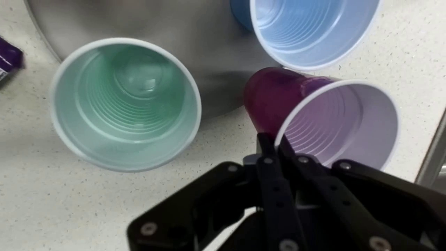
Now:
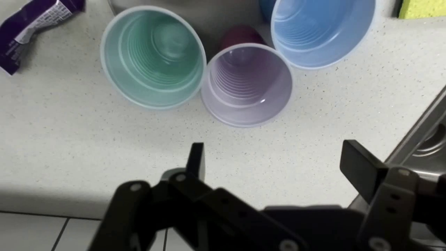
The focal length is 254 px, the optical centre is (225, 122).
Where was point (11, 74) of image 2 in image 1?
out of view
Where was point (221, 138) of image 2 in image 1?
hidden
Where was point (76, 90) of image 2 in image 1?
[35, 164]
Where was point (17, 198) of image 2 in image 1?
out of view
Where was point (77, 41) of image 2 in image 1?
[24, 105]
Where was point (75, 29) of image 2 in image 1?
[18, 91]
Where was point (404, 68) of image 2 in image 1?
[415, 50]
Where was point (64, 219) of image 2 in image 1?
out of view
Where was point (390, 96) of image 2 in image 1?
[408, 85]
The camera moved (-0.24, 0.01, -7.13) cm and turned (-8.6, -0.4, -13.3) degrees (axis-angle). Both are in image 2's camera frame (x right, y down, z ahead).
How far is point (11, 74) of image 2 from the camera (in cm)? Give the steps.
Same point in image 1: out of view, so can't triangulate
Estimated depth ~ 32.6 cm
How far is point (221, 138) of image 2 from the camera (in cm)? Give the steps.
Same point in image 1: hidden, so can't triangulate
Estimated depth ~ 43.9 cm
